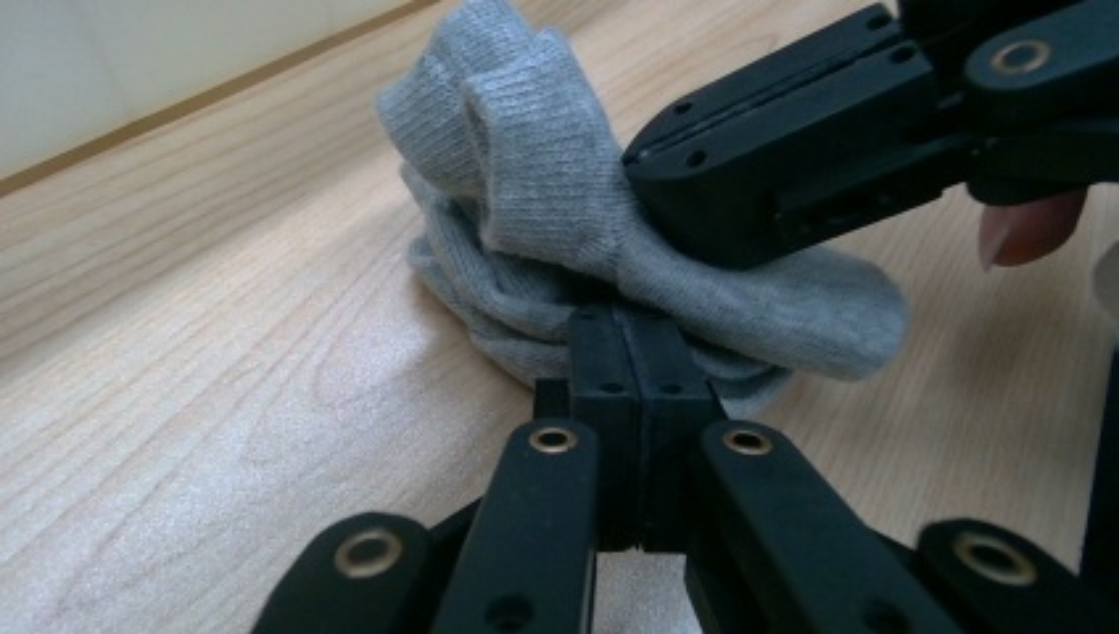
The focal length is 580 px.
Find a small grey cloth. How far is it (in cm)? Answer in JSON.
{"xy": [494, 122], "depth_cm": 7.6}
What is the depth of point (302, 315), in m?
0.118
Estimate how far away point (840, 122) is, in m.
0.070
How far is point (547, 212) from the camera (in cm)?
8.6
